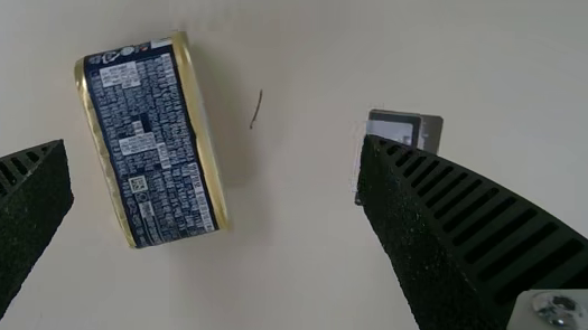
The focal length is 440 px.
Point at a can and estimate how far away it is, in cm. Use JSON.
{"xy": [154, 151], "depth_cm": 19.4}
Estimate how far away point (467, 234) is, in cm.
8.3
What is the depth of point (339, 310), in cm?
28.8
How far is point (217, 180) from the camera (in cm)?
20.2
